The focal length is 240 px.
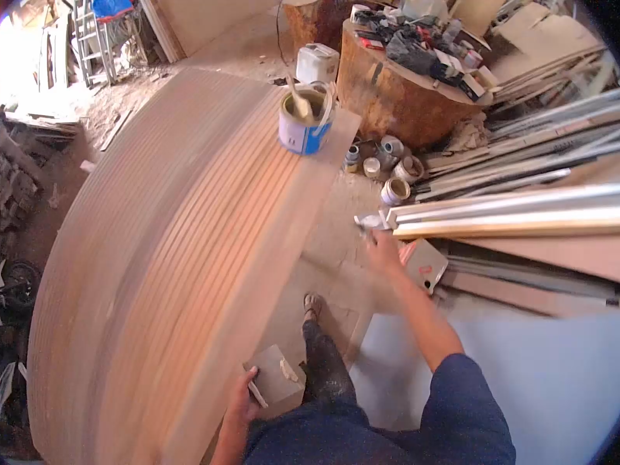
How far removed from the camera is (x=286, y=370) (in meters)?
0.42

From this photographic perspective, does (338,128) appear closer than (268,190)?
No

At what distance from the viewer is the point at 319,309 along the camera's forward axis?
1212 millimetres

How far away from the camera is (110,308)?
48.2cm

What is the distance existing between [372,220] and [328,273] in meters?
0.43

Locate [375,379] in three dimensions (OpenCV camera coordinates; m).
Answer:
(0.304, 0.654, 0.897)

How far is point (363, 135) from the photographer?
4.724 feet

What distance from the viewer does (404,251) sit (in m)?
1.26

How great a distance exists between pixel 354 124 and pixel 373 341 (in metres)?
1.02

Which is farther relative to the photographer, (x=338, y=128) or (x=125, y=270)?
(x=338, y=128)

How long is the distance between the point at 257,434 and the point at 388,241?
0.52 m

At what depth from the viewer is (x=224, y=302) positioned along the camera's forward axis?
56.0cm

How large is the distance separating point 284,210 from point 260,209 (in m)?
0.07

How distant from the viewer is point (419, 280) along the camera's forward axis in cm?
116.4

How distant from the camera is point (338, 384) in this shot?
569 millimetres

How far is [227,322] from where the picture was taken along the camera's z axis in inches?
21.47

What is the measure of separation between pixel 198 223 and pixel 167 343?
34.3 centimetres

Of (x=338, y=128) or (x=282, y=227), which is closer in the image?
(x=282, y=227)

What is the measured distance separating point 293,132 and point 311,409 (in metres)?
0.72

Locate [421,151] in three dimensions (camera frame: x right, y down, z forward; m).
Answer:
(0.722, -0.519, 1.353)

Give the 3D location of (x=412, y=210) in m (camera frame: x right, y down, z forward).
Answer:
(0.648, -0.143, 1.408)
